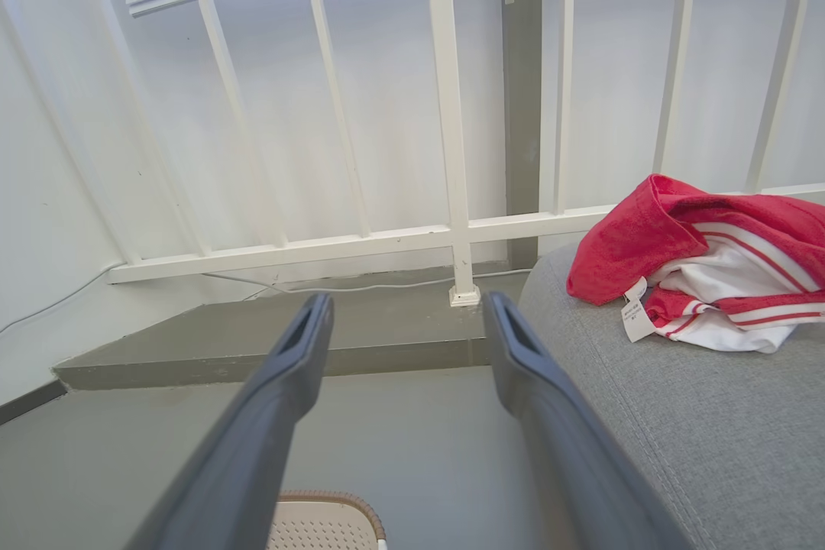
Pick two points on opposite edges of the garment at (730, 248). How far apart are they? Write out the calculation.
Physical span ≈ 11.8 cm
Edges: (708, 347), (742, 195)
Span in the image = √((742 - 708)² + (347 - 195)²) = 156 px
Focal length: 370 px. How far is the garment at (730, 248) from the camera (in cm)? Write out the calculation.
Depth = focal length × physical span / span in the image = 370 × 11.8 / 156 = 28.0 cm
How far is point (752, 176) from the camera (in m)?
0.71
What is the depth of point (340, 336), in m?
0.83
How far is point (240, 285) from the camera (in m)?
1.08
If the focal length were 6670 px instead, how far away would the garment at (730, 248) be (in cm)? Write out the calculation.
Depth = focal length × physical span / span in the image = 6670 × 11.8 / 156 = 504.5 cm
